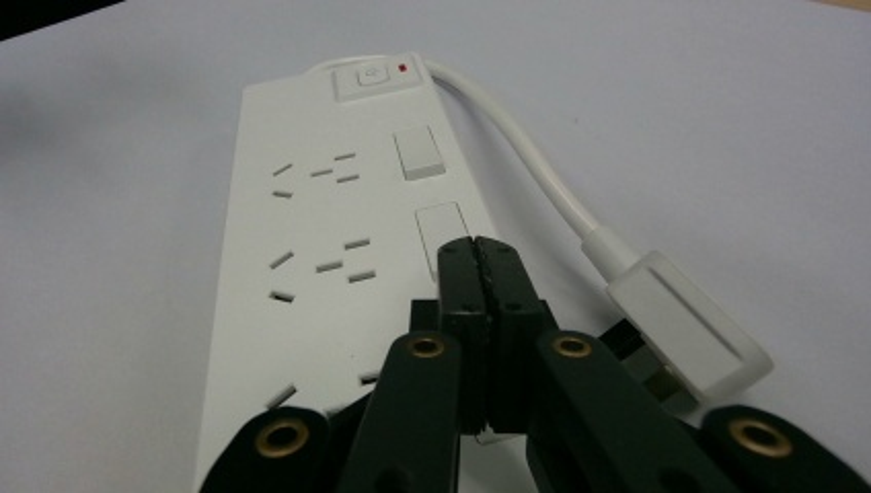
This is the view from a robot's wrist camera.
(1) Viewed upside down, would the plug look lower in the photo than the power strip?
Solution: no
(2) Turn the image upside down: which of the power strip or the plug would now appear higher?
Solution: the plug
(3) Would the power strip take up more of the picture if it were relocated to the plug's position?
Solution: yes
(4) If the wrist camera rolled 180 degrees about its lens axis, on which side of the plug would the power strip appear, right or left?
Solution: right
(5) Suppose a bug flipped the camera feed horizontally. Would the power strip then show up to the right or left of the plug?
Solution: right
